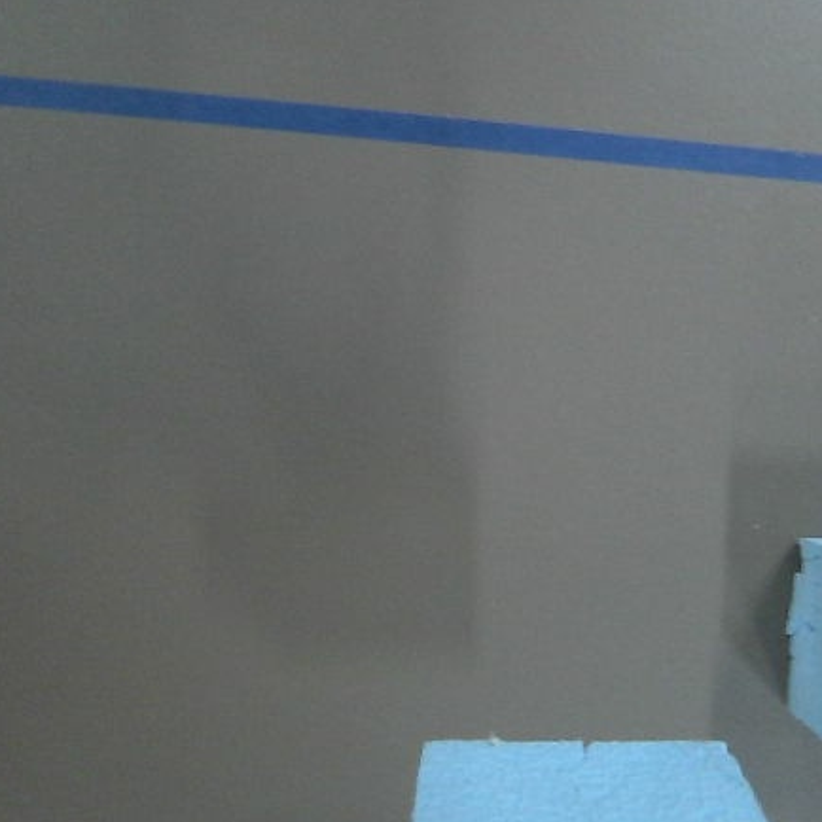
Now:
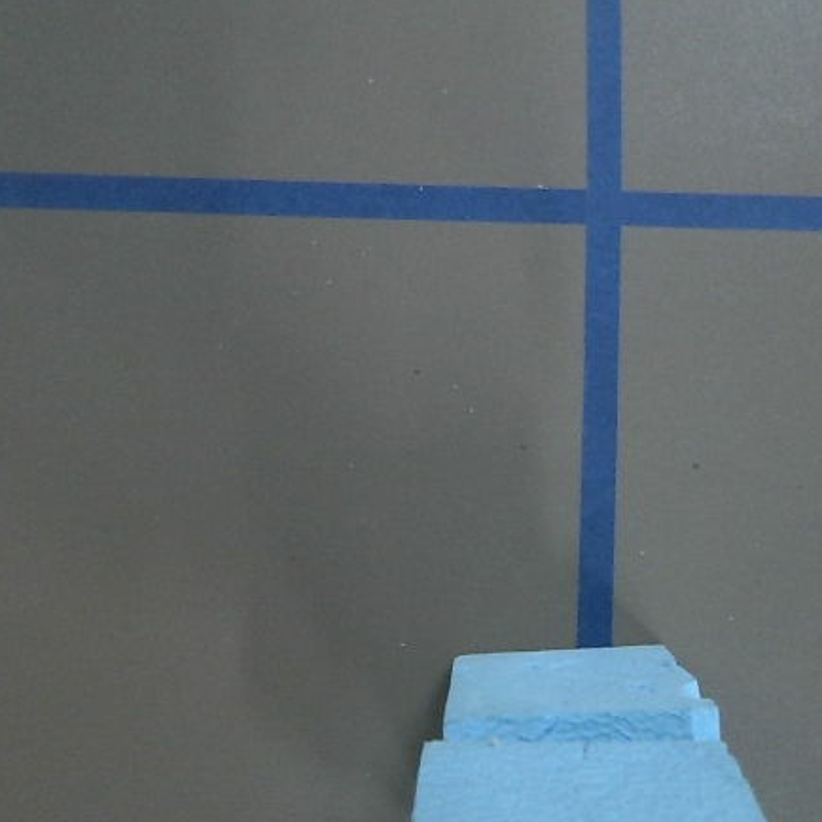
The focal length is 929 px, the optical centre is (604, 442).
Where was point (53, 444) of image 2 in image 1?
[376, 329]
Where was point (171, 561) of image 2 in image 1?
[469, 436]
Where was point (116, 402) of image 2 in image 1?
[431, 297]
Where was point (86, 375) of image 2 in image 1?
[407, 273]
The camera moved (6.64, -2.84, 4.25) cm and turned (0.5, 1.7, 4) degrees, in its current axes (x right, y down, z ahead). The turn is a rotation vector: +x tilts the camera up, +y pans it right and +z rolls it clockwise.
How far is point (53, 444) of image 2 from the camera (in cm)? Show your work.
Same point in image 1: (376, 329)
Lens distortion: small
Without the rotation = (376, 329) rotated by (-0.5, -1.7, -4) degrees = (340, 354)
Disparity in x = 340 - 53 = 287 px
Pixels from centre = 340 - 604 = -264 px
Depth = (focal length * move right - pixels from centre * move ahead) / disparity = (929 * 6.64 - (-264) * 4.25) / 287 = (6168.56 - (-1122)) / 287 = 7290.56 / 287 = 25.4 cm
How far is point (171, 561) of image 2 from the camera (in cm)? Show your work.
Same point in image 1: (469, 436)
Lens distortion: small
Without the rotation = (469, 436) rotated by (-0.5, -1.7, -4) degrees = (441, 455)
Disparity in x = 441 - 171 = 270 px
Pixels from centre = 441 - 604 = -163 px
Depth = (focal length * move right - pixels from centre * move ahead) / disparity = (929 * 6.64 - (-163) * 4.25) / 270 = (6168.56 - (-692.75)) / 270 = 6861.31 / 270 = 25.4 cm
